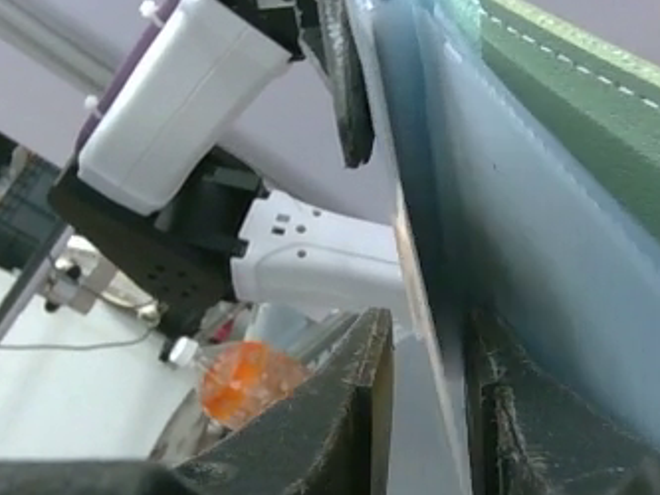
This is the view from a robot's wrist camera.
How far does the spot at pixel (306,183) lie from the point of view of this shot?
about 33.0 in
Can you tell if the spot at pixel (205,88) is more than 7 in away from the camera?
yes
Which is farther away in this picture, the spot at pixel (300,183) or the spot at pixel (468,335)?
the spot at pixel (300,183)
